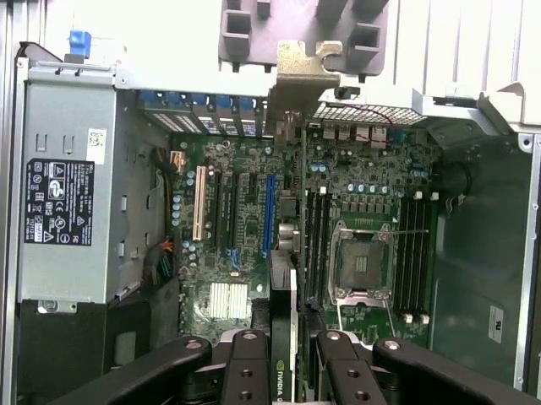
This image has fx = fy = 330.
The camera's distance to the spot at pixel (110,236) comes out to two hundred fifty-three millimetres.
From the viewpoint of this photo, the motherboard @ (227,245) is three hundred ninety-six millimetres away.
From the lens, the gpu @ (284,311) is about one hundred thirty millimetres away.
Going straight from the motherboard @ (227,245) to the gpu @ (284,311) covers two hundred seventy-two millimetres.
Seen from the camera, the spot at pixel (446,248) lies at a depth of three hundred eighty-six millimetres.
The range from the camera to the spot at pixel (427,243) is four hundred four millimetres.
